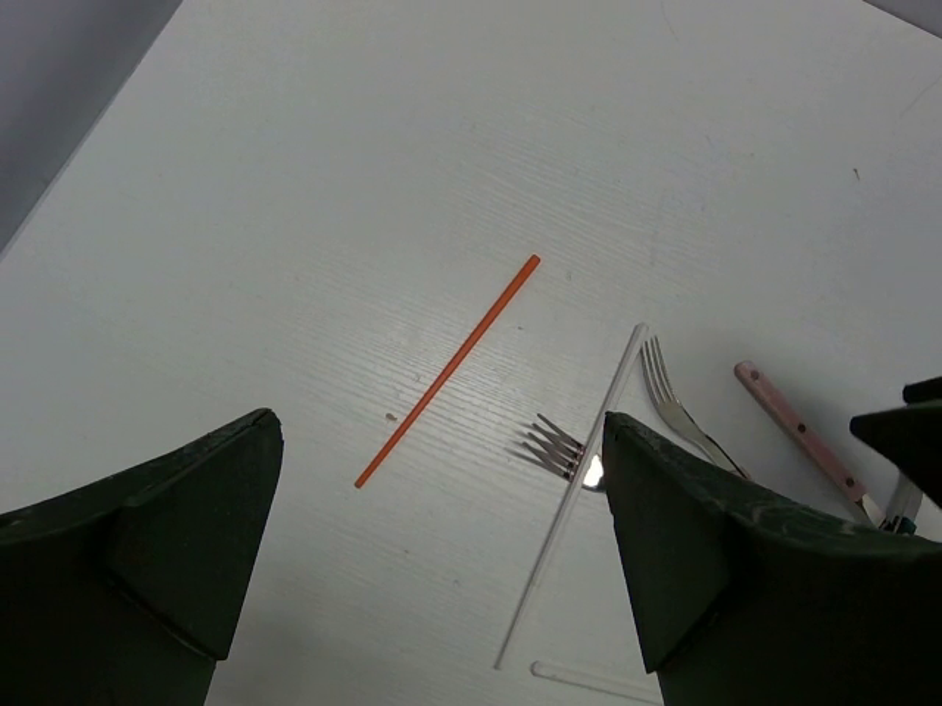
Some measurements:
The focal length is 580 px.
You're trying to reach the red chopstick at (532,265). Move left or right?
right
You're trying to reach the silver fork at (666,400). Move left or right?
right
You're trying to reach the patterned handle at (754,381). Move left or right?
right
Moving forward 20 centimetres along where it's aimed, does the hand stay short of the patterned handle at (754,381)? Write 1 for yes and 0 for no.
0
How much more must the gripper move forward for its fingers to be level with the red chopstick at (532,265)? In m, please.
0.214
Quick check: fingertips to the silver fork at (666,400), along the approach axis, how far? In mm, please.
140
